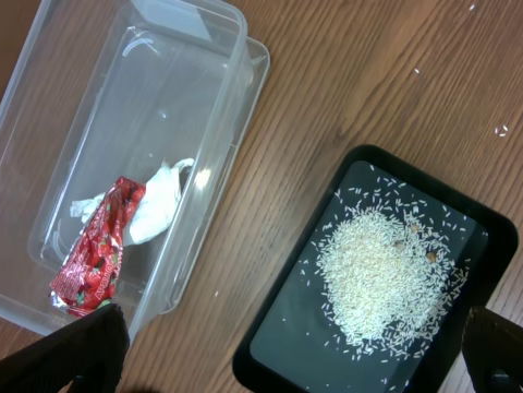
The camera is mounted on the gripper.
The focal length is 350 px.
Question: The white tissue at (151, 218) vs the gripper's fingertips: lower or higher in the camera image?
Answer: In the camera image, the white tissue at (151, 218) appears higher than the gripper's fingertips.

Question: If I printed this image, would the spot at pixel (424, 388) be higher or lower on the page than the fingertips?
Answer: In the image, the spot at pixel (424, 388) appears lower than the fingertips.

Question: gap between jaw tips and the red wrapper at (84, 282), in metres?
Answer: The fingertips are 0.305 metres from the red wrapper at (84, 282).

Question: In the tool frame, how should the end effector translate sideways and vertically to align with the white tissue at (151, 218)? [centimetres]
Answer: The in-plane displacement from the gripper axis to the white tissue at (151, 218) amounts to 14.7 centimetres left and 10.2 centimetres down.

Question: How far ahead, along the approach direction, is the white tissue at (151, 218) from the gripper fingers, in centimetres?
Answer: 24.7 centimetres ahead.

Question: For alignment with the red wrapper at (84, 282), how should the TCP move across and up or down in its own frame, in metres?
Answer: To center the red wrapper at (84, 282) on the tool axis, the gripper moves 0.196 metres left and 0.138 metres down.

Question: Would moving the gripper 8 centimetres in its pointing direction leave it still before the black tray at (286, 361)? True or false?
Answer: true

